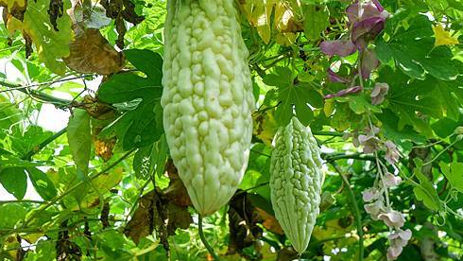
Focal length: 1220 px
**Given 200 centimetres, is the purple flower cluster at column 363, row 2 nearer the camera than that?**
Yes

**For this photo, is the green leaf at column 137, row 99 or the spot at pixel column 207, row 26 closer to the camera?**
spot at pixel column 207, row 26

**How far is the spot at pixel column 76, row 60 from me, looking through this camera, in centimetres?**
133.9

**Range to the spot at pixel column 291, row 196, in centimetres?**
122.6

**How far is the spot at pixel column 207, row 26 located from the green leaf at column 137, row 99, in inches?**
15.2

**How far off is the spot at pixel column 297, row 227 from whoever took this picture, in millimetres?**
1217

